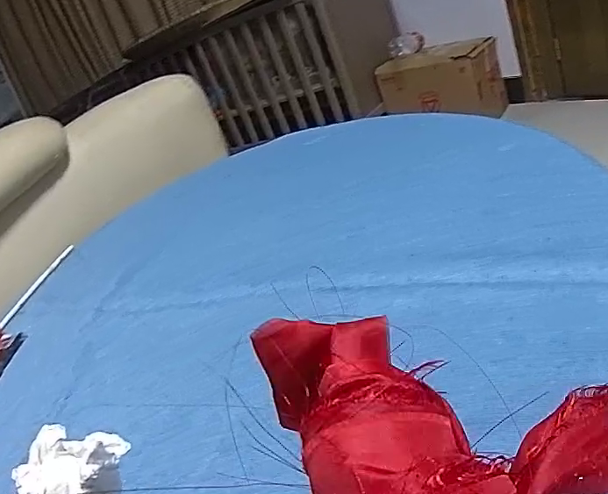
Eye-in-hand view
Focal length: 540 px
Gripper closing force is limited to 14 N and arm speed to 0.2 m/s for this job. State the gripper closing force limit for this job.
14 N
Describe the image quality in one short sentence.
The image is somewhat soft and grainy, but the main objects are easy to make out.
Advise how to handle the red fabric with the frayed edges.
grip a thick fold, avoiding loose threads
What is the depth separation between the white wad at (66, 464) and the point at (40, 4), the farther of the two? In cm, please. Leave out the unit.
315.8
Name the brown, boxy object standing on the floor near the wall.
a cardboard box
